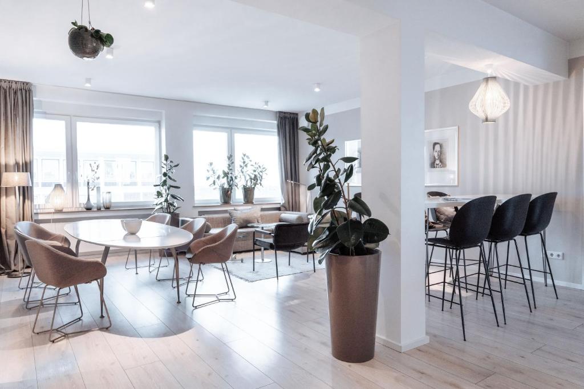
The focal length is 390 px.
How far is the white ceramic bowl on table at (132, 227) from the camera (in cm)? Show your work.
Edge pixels: (120, 221), (142, 221)
Physical size ≈ 21.2 cm
Size in the image = 142 − 120 = 22 px
Distance from the camera = focal length × physical size ÷ size in the image = 390 × 21.2 ÷ 22 = 375.8 cm
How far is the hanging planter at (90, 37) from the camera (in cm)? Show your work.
Edge pixels: (68, 33), (111, 47)
Physical size ≈ 30.2 cm
Size in the image = √((111 − 68)² + (47 − 33)²) = 45 px
Distance from the camera = focal length × physical size ÷ size in the image = 390 × 30.2 ÷ 45 = 261.7 cm
